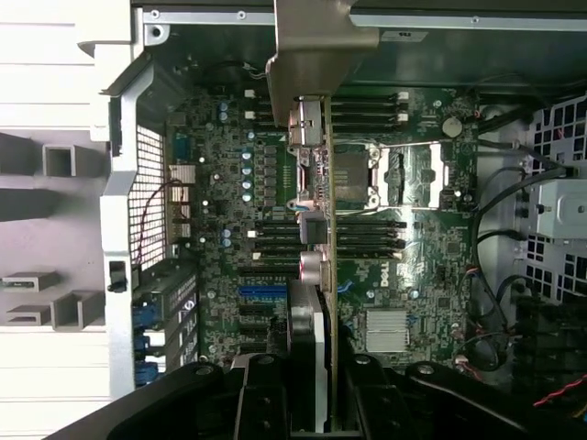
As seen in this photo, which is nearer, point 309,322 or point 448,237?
point 309,322

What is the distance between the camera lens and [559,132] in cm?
33.7

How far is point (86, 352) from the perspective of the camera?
1.294 feet

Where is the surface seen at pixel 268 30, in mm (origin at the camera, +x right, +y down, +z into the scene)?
(-15, -119, 220)

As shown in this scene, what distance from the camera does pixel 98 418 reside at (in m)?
0.078

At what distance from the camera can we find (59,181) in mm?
374

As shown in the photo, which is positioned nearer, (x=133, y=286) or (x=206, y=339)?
(x=133, y=286)

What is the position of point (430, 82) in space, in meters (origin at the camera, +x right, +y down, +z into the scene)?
(0.134, -0.138, 0.349)

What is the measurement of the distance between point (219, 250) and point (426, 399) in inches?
11.61

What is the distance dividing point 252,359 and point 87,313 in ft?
1.043

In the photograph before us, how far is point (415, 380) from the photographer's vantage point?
0.097 m

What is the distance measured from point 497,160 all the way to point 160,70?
13.20 inches

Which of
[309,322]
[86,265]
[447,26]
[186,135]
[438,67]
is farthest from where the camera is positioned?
[86,265]

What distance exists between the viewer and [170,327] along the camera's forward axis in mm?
282

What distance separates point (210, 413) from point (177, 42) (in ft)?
0.737

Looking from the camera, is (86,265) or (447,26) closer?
(447,26)

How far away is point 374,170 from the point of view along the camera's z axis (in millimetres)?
357

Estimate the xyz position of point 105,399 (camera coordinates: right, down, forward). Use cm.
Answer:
(-20.9, 19.5, 39.8)

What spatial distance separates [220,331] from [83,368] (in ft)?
0.542

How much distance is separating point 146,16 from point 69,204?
0.247 m

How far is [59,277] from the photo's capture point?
0.383m

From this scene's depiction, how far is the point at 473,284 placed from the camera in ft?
1.248

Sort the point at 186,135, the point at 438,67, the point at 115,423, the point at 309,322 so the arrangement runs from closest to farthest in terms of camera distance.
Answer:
the point at 115,423 → the point at 309,322 → the point at 438,67 → the point at 186,135
